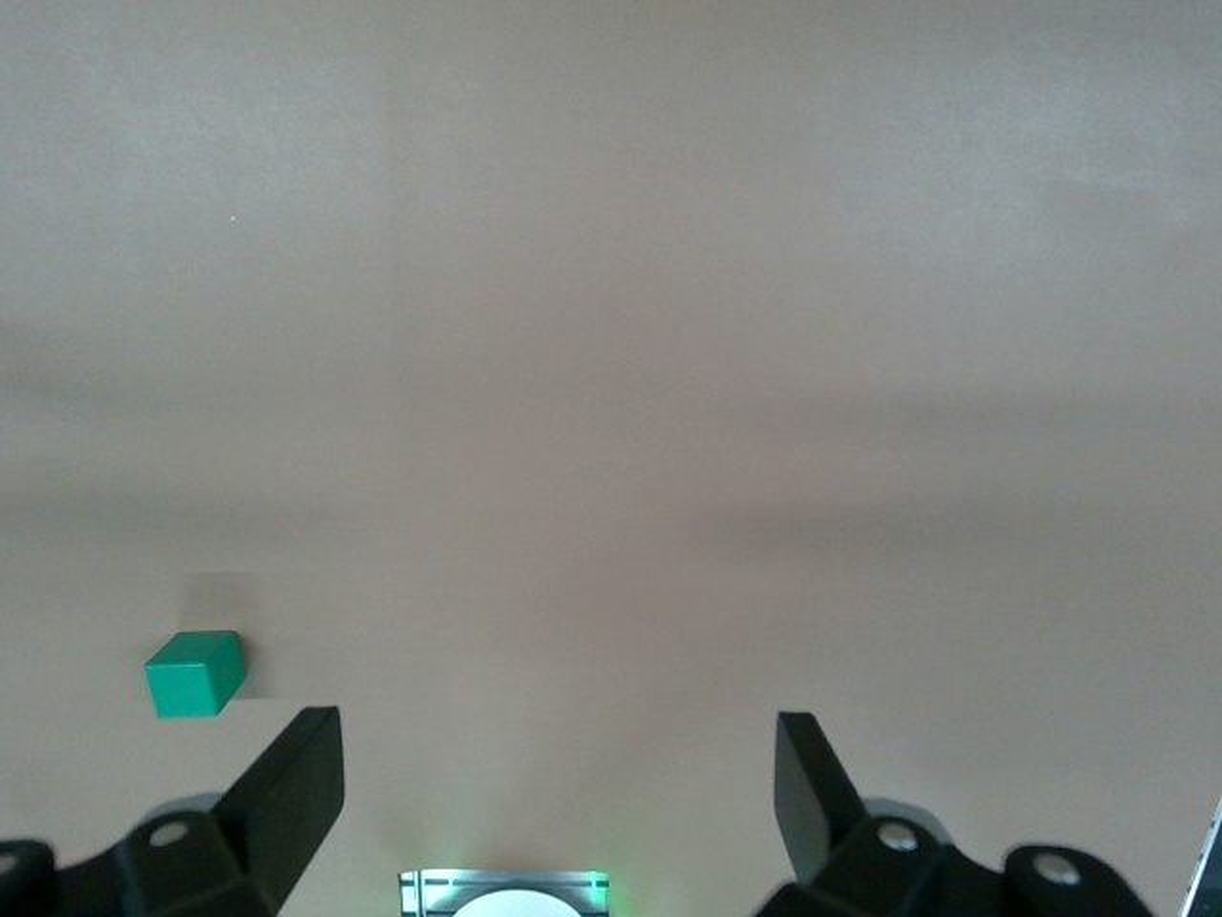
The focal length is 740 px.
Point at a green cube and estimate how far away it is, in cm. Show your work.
Pixel: (195, 673)
Endpoints: (194, 631), (194, 717)
Size in the image = 717 - 631 = 86 px
True size ≈ 6.8 cm
Distance = focal length × true size / size in the image = 740 × 6.8 / 86 = 58.5 cm
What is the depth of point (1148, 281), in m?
0.549
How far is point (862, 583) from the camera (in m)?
0.616
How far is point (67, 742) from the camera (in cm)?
63.5
